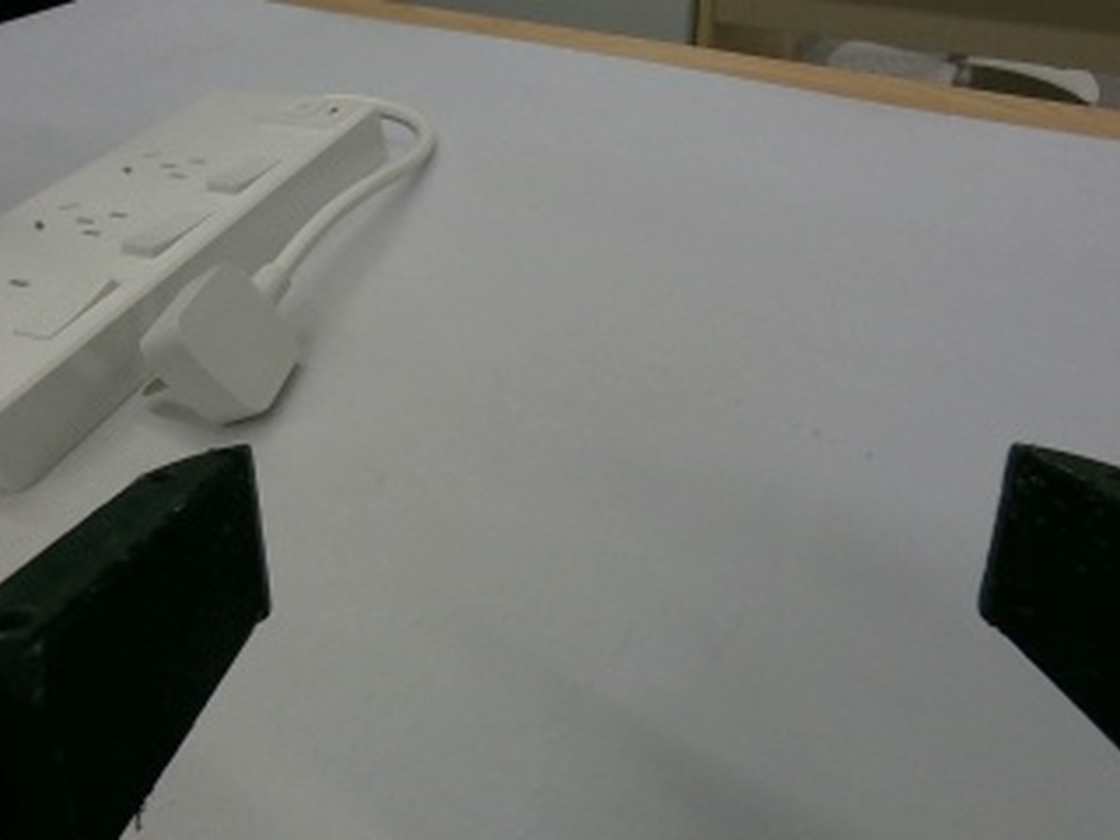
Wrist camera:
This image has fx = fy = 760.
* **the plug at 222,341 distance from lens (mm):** 205
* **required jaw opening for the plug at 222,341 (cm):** 3.6
